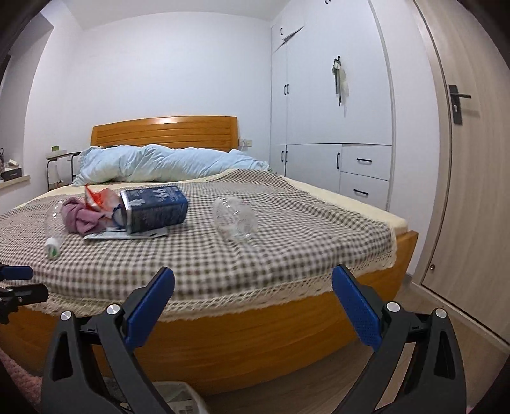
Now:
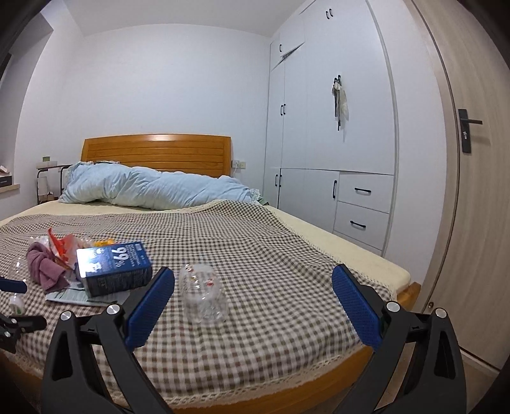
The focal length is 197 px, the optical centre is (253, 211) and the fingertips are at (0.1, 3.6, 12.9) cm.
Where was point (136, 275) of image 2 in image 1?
[174, 210]
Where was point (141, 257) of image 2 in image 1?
[178, 195]
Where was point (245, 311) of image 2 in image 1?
[269, 233]
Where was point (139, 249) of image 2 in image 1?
[176, 190]
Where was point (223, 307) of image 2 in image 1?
[251, 230]
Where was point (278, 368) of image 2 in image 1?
[302, 268]
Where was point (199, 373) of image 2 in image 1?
[236, 271]
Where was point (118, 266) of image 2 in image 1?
[160, 201]
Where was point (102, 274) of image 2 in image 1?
[146, 207]
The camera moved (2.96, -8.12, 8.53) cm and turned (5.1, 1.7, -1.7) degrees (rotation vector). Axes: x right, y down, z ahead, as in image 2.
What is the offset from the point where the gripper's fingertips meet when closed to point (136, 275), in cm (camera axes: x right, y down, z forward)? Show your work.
Match in image 1: (174, 210)
Lens distortion: too large to triangulate
Depth by eye ≈ 27.2 cm
Right of the camera ≈ -19.4 cm
Down from the camera ≈ 10.7 cm
Offset = (right, down, depth) − fingertips = (-19.4, 10.7, 27.2) − (0.1, 3.6, 12.9) = (-19.5, 7.1, 14.3) cm
If I closed now, would that point be between the fingertips? no
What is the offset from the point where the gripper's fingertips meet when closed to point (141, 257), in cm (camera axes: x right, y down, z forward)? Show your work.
Match in image 1: (178, 195)
Lens distortion: too large to triangulate
Depth by eye ≈ 29.0 cm
Right of the camera ≈ -19.2 cm
Down from the camera ≈ 7.9 cm
Offset = (right, down, depth) − fingertips = (-19.2, 7.9, 29.0) − (0.1, 3.6, 12.9) = (-19.3, 4.3, 16.1) cm
If I closed now, would that point be between the fingertips? no
